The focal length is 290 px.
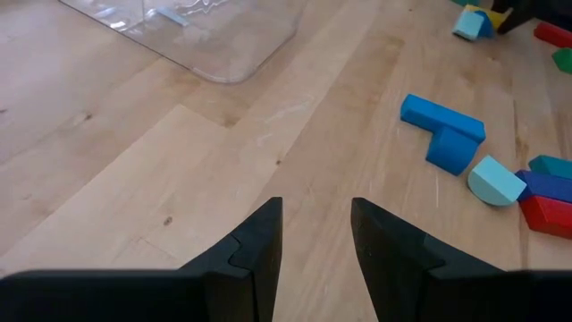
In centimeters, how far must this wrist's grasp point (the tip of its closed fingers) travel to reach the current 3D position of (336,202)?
9.8

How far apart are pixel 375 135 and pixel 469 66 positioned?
20.4 centimetres

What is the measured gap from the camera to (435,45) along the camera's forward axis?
0.368 m

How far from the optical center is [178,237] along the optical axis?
0.555ft

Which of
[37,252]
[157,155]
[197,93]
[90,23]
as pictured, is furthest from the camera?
[90,23]

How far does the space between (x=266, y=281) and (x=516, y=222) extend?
0.239 m

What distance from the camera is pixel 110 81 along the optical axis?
8.86 inches

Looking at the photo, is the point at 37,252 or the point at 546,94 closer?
the point at 37,252

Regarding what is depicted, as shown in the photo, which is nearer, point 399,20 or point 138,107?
point 138,107

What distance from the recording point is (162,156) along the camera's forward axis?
0.197 meters

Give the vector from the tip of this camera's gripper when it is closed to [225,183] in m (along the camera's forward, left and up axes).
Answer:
(0.086, 0.052, 0.006)

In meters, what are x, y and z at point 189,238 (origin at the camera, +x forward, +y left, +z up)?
(0.170, 0.058, -0.044)

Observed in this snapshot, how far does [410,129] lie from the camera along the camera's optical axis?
26.5 cm

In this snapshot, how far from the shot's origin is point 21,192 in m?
0.165

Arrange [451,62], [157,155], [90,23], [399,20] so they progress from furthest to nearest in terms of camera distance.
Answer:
[399,20], [451,62], [90,23], [157,155]

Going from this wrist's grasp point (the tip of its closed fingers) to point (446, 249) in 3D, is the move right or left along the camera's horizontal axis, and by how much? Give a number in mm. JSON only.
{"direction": "right", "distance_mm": 26}

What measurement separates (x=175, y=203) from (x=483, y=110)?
0.316 m

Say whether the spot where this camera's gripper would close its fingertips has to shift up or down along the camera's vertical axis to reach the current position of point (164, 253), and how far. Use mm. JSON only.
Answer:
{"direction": "down", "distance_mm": 31}

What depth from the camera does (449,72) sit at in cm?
33.6

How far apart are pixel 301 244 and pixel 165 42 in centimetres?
21.8

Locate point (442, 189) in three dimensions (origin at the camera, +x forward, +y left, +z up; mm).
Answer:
(231, -124, -20)

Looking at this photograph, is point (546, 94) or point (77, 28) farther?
point (546, 94)

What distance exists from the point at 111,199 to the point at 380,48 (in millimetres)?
310

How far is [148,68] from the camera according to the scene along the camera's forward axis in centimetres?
24.2

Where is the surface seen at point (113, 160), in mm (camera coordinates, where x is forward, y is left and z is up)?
(188, 114, 2)

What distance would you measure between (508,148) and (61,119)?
37.9 cm

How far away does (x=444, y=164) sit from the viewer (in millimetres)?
240
